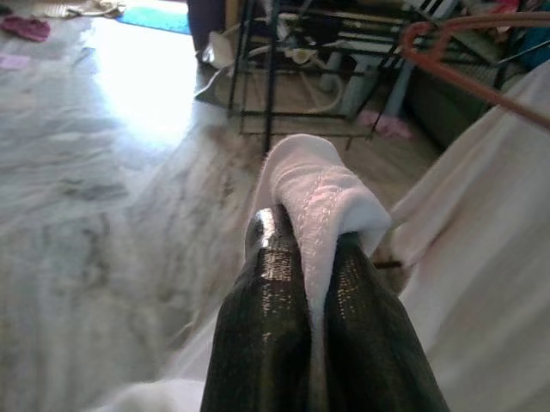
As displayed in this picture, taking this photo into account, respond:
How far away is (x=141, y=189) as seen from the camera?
1037 mm

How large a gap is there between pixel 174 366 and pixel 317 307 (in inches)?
30.43

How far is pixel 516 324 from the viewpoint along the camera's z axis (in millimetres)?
454

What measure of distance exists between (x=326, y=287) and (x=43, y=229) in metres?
1.03

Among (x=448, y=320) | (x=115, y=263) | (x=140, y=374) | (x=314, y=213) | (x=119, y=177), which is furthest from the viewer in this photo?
(x=119, y=177)

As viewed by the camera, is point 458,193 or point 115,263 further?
point 115,263

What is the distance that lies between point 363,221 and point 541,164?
38.7 cm

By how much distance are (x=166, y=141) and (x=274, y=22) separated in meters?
0.69

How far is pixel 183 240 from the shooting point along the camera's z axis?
935mm

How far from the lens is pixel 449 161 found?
16.24 inches

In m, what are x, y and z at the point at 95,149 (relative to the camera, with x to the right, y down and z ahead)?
(-0.597, -0.183, 1.126)

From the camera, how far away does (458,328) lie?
0.49 meters

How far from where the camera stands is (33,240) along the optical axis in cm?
86.6

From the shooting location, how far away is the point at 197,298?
0.83 metres

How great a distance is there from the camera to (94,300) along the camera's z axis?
2.616 feet

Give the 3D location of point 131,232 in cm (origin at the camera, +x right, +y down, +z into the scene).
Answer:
(-39.3, 7.2, 92.7)

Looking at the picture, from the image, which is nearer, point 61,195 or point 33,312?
point 33,312

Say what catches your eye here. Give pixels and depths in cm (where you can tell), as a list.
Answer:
- orange hanger [468, 59]
- cloth [322, 195]: 7.3 cm
